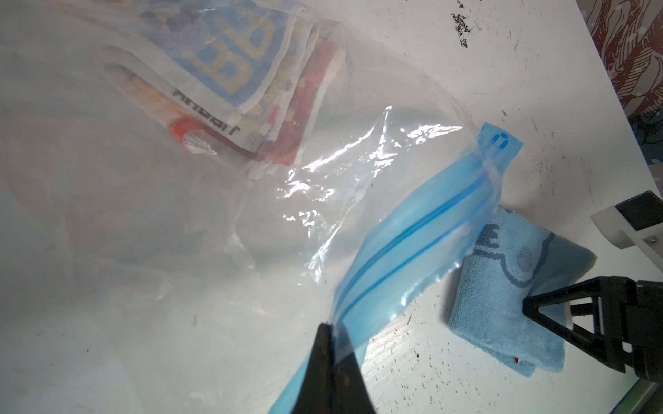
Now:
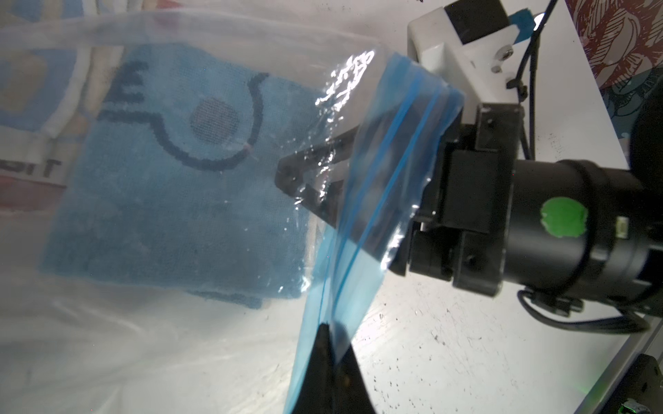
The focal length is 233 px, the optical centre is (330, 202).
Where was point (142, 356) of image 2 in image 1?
[264, 315]
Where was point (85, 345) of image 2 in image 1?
[229, 302]
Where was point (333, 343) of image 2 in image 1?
on the gripper
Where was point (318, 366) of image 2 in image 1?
on the gripper
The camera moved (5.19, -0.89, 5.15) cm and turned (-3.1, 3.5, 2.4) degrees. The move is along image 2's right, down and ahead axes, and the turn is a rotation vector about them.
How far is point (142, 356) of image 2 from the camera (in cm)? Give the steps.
Match in image 1: (264, 315)
Lens distortion: small, but non-square pixels can throw off triangulation
Depth by eye ≈ 14.2 cm
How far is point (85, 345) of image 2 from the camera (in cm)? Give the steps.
Match in image 1: (229, 302)
Lens distortion: small, but non-square pixels can throw off triangulation
Depth by eye ≈ 13.4 cm
